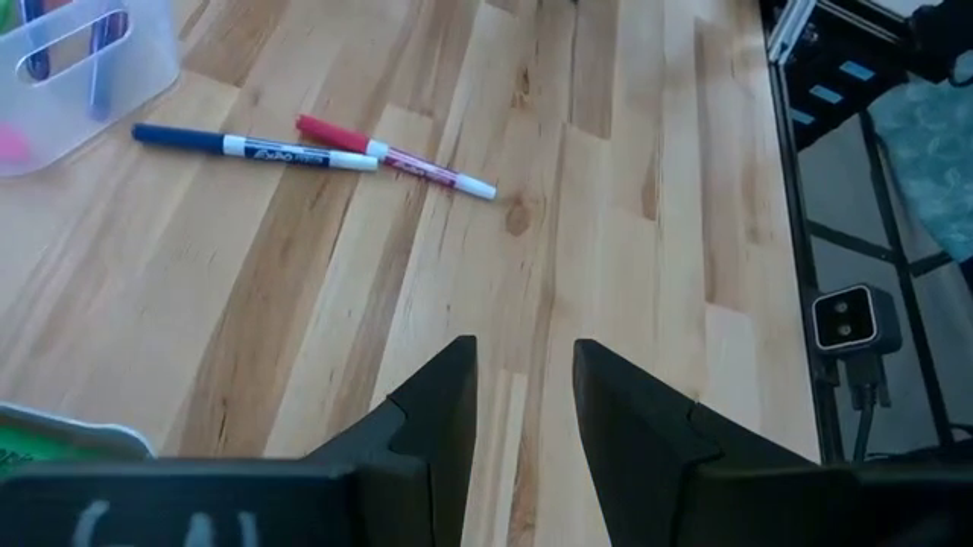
Operator: Is the blue marker at 224,145 closer to the image's right edge than to its left edge?
Robot: No
Operator: If the camera had to face the blue marker at 224,145 squarely, which way would it rotate, right or left?
Robot: Left
